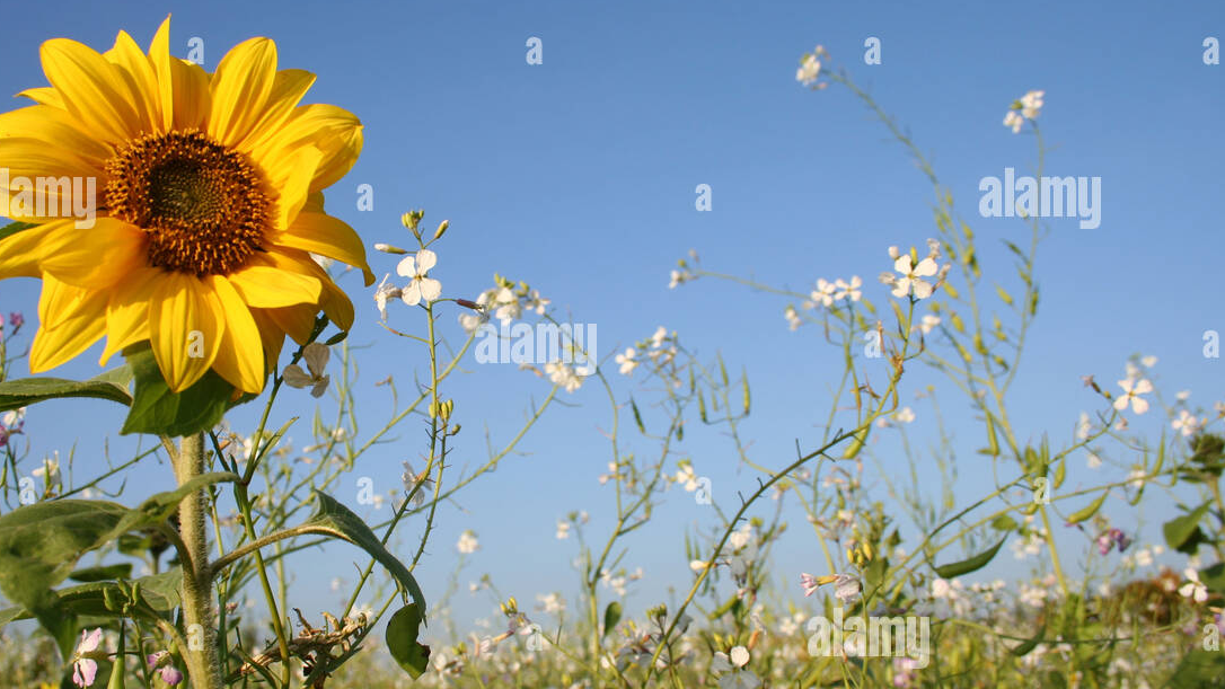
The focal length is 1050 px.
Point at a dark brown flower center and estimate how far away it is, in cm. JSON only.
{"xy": [190, 201], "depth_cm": 41.5}
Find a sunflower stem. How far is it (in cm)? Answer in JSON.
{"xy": [200, 644], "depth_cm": 35.2}
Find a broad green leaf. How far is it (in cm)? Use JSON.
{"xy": [38, 394], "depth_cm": 33.5}
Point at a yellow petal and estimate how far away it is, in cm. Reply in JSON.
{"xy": [41, 173], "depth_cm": 39.3}
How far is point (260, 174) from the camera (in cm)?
42.8
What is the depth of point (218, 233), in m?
0.405
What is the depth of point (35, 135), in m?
0.395
